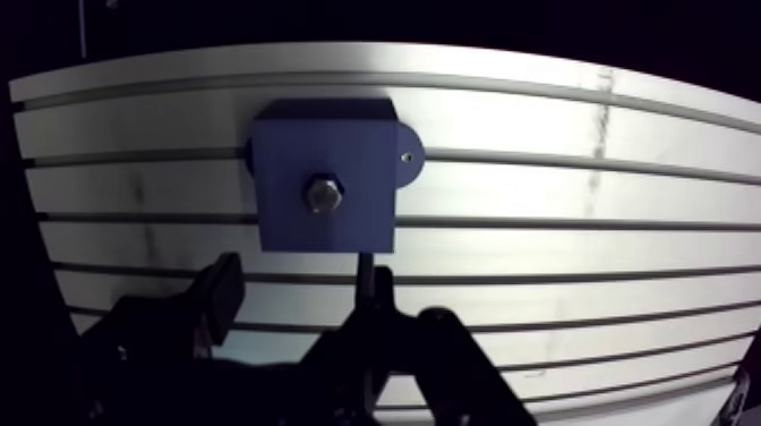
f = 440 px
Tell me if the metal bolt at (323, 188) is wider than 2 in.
Nope.

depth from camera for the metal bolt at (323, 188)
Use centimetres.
Its depth is about 21.5 cm.

